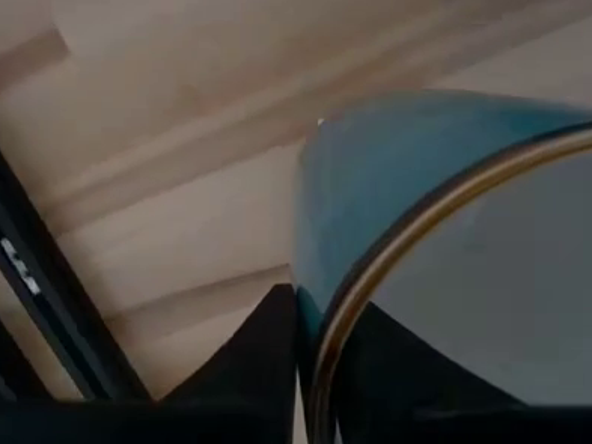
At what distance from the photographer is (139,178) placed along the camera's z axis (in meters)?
0.222

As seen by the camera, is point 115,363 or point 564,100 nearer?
point 564,100

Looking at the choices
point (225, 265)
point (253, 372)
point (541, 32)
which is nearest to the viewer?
point (253, 372)

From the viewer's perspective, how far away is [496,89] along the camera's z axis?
0.666 ft

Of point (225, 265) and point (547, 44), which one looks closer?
point (547, 44)

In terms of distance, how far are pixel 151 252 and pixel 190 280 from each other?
0.078 ft

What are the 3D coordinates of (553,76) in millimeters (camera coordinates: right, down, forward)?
(103, -59, 200)

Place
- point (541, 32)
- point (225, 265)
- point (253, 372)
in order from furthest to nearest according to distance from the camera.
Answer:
point (225, 265), point (541, 32), point (253, 372)

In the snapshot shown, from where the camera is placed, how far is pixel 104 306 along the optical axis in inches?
9.73

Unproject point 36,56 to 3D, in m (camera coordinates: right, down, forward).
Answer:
(-0.112, -0.072, 0.205)

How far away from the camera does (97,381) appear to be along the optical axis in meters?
0.241

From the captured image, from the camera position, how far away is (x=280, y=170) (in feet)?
0.716

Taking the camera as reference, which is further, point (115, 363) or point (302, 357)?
point (115, 363)

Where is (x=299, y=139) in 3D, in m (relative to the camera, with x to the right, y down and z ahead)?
(0.001, -0.036, 0.213)

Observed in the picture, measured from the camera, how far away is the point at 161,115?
8.35 inches

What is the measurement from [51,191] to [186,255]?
70 mm

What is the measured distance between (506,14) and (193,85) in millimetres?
128

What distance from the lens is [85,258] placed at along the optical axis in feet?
0.780

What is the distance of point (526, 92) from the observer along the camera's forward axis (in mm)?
202

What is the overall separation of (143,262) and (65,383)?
9.3cm

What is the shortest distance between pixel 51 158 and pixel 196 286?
0.091 metres

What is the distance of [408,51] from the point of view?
19.9 centimetres

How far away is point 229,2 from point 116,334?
0.567 feet
